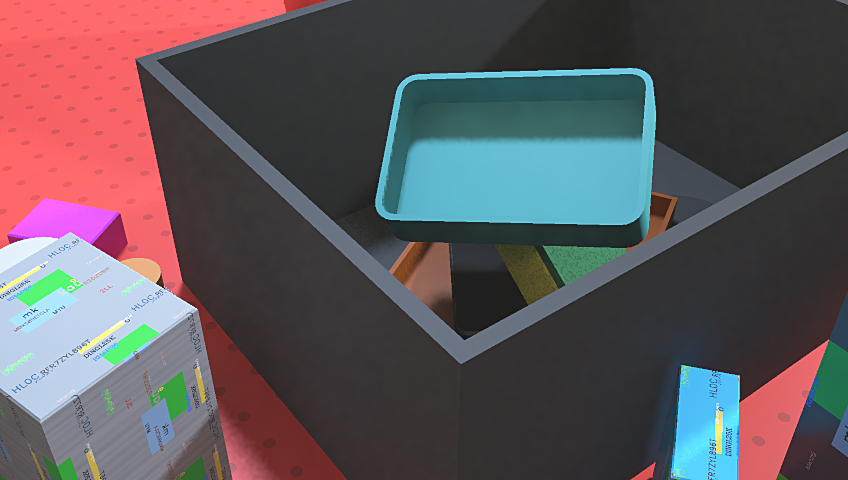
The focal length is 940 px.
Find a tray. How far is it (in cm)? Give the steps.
Location: (521, 158)
Edge pixels: (385, 151), (652, 159)
Size in pixels = sqrt((652 - 385)^2 + (159 - 151)^2) = 267 px
Actual size: about 14.9 cm
Depth = focal length * actual size / size in pixels = 940 * 14.9 / 267 = 52.5 cm
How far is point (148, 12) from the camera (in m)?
0.975
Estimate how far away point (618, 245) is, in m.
0.503
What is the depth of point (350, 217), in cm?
70.0
